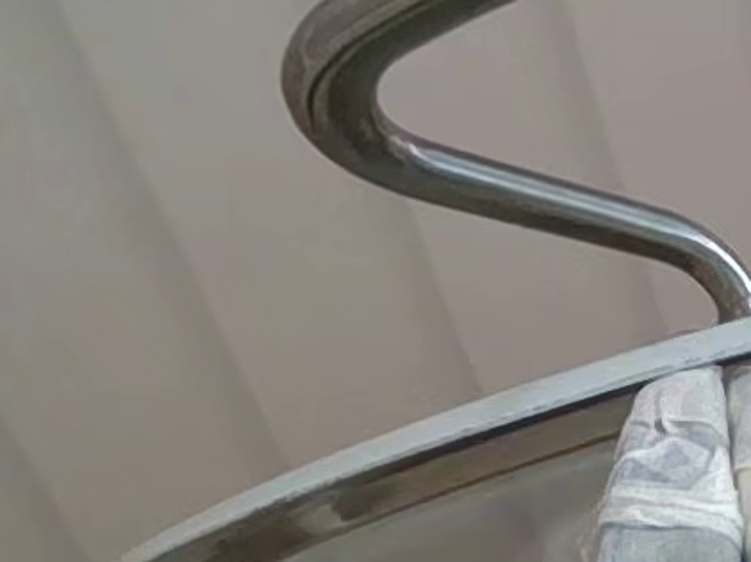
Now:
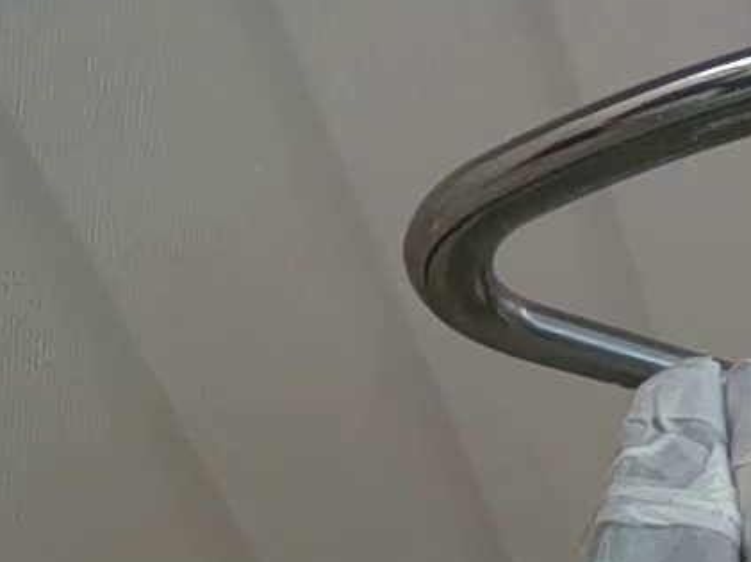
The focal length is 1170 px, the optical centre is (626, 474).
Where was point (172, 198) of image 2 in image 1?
[227, 101]
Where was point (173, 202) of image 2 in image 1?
[229, 104]
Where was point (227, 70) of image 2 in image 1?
out of view
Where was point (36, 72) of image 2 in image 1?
out of view
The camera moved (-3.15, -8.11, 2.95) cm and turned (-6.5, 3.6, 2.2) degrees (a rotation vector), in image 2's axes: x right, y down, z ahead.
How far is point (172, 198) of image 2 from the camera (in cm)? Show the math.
Match in image 1: (227, 101)
Lens distortion: small
Without the rotation = (227, 101) rotated by (6.5, -3.6, -2.2) degrees = (105, -44)
Parallax in y = -44 − 198 = -242 px
Pixels from centre = -44 − 474 = -518 px
Depth = (focal length × move down − pixels from centre × move ahead) / parallax = (1170 × (-8.11) − (-518) × 2.95) / (-242) = (-9488.7 − (-1528.1)) / (-242) = -7960.6 / (-242) = 32.9 cm
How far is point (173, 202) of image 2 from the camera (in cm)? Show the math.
Match in image 1: (229, 104)
Lens distortion: small
Without the rotation = (229, 104) rotated by (6.5, -3.6, -2.2) degrees = (108, -41)
Parallax in y = -41 − 202 = -243 px
Pixels from centre = -41 − 474 = -515 px
Depth = (focal length × move down − pixels from centre × move ahead) / parallax = (1170 × (-8.11) − (-515) × 2.95) / (-243) = (-9488.7 − (-1519.25)) / (-243) = -7969.45 / (-243) = 32.8 cm
